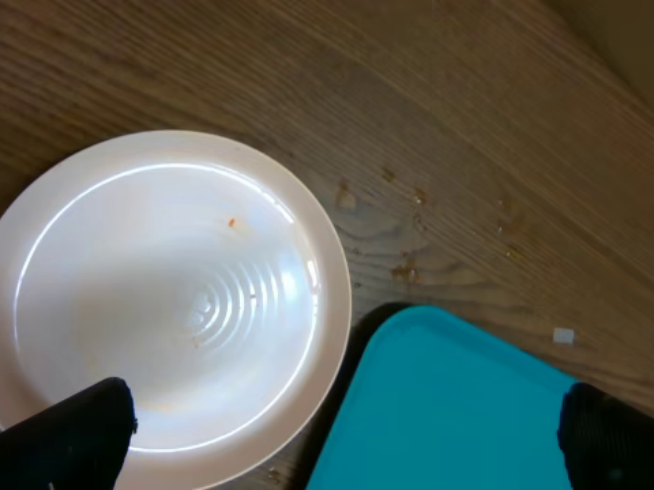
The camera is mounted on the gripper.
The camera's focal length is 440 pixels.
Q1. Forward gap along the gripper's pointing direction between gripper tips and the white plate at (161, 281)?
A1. 137 mm.

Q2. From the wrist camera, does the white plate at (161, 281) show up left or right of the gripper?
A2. Left.

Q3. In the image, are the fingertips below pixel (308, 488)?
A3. No.

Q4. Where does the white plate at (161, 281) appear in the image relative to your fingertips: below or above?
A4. Above.

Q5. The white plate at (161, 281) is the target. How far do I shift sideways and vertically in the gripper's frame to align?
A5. Left 100 mm and down 51 mm.

